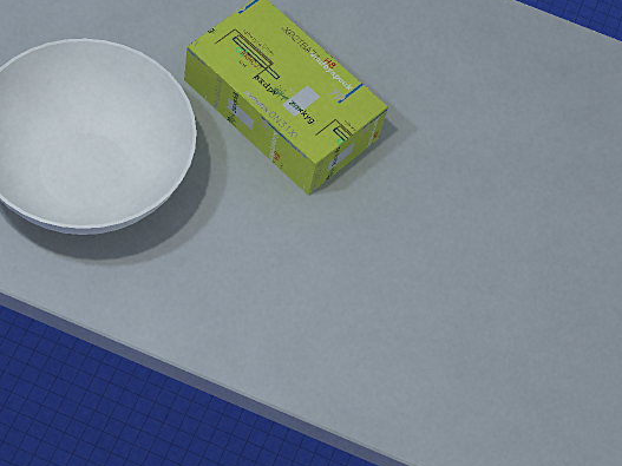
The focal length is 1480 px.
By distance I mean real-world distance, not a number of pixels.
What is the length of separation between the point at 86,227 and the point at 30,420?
0.871 meters

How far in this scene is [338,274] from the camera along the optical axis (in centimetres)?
131.7

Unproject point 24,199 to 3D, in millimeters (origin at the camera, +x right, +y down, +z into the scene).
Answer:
(-252, -29, 1295)

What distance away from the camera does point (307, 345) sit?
1.279m

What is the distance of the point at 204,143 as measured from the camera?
1.367 metres

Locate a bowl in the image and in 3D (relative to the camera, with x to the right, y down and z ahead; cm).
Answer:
(83,136), at (-20.8, -8.9, 134.9)

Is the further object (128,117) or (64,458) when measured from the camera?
(64,458)

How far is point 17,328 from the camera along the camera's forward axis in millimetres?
2099

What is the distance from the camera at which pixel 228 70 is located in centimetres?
134.2

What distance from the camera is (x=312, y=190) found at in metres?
1.351

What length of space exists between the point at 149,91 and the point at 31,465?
83.4 cm

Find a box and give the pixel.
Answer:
(285,93)

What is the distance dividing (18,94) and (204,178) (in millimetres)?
183

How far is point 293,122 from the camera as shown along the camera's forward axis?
1323 millimetres

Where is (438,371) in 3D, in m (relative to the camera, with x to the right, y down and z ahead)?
(0.110, 0.120, 1.283)

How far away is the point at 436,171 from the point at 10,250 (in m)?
0.399

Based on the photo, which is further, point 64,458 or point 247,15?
point 64,458

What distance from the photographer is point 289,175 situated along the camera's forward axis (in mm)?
1355
